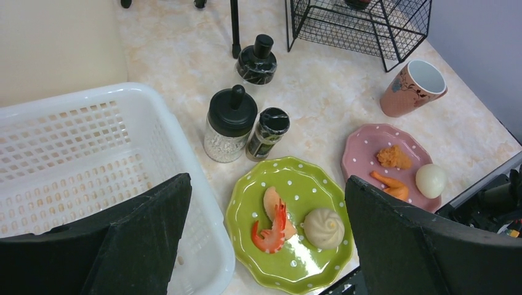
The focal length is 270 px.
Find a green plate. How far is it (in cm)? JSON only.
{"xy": [296, 270], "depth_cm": 36.6}
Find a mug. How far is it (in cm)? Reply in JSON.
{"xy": [417, 87], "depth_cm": 46.6}
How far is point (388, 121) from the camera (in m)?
0.55
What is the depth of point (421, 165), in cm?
50.2
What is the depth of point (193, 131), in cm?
43.2
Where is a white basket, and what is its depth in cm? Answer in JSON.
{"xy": [95, 144], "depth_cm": 34.7}
